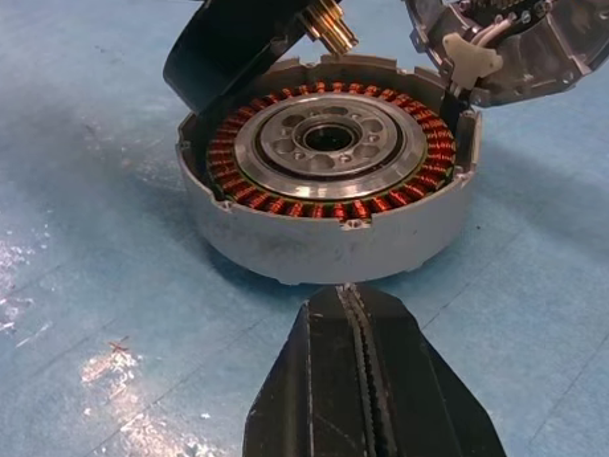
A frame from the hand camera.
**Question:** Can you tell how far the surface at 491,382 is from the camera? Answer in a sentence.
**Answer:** Seen from the camera, the surface at 491,382 lies at a depth of 5.5 inches.

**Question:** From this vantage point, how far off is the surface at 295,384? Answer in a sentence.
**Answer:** Measured from the camera, the surface at 295,384 is 2.8 inches away.

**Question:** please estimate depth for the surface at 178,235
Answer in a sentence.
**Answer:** As far as I can tell, the surface at 178,235 is 7.4 inches from the camera.

